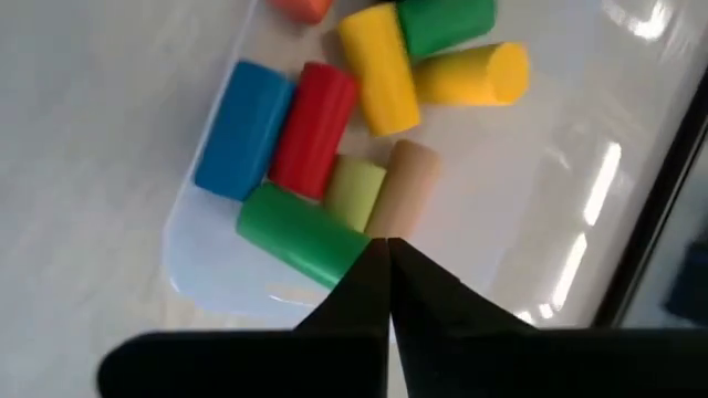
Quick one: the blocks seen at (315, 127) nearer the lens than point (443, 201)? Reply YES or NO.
YES
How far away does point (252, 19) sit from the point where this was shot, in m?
0.179
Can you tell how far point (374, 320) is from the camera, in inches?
2.4
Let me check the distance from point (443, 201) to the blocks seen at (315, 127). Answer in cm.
12.1
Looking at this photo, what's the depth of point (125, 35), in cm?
16.0
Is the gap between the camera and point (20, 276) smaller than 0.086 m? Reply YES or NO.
NO
